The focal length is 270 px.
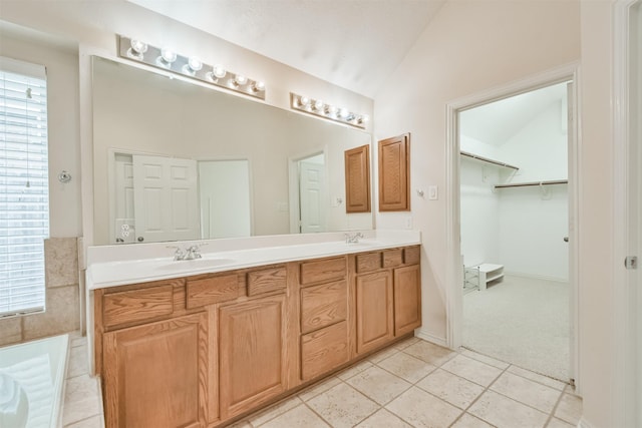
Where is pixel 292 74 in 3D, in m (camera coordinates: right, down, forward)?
(-0.24, -1.19, 2.32)

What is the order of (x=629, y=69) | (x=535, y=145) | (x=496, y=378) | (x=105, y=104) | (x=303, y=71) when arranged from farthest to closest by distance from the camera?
(x=535, y=145), (x=303, y=71), (x=496, y=378), (x=105, y=104), (x=629, y=69)

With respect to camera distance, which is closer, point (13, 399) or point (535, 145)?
point (13, 399)

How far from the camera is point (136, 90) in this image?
164 centimetres

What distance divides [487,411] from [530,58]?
7.29ft

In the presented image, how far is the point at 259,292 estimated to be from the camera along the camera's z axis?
1479 millimetres

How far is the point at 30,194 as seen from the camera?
4.95 ft

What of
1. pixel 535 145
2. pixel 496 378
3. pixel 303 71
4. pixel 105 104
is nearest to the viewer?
pixel 105 104

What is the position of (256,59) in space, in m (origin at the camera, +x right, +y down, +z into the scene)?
(-0.50, -1.21, 2.12)

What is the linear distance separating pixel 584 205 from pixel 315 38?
2097mm

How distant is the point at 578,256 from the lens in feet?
5.41

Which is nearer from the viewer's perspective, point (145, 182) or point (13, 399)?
point (13, 399)

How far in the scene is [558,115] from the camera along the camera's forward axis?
4.29 meters

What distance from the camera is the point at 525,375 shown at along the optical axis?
73.2 inches

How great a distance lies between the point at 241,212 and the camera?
2.00m

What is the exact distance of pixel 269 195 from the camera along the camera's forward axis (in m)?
2.15

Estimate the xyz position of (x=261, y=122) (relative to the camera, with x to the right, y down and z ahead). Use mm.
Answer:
(-470, -719, 2141)

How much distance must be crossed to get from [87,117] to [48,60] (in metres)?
0.38

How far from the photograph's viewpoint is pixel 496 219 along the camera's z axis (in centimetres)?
486

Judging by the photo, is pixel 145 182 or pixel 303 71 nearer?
pixel 145 182

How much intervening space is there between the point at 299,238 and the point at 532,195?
436 cm

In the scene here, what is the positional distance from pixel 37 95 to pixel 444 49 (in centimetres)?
282

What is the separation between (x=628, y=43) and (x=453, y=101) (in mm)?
1108
